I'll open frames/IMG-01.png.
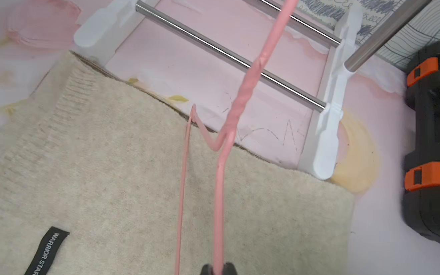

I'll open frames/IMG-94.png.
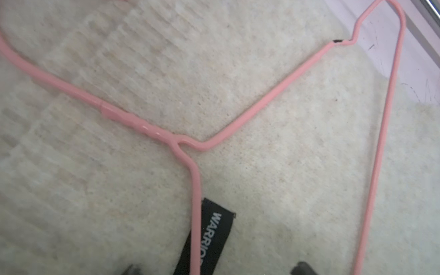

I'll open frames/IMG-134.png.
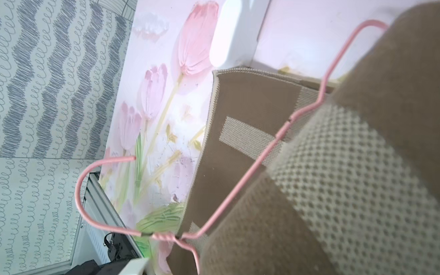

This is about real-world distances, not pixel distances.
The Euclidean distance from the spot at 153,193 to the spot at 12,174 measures 36.0 centimetres.
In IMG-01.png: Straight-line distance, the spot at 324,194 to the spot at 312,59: 27.7 centimetres.
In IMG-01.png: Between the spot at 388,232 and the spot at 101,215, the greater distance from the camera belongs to the spot at 388,232.
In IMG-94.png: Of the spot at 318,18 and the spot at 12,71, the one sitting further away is the spot at 318,18.
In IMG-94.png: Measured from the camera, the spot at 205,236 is 10.3 centimetres away.
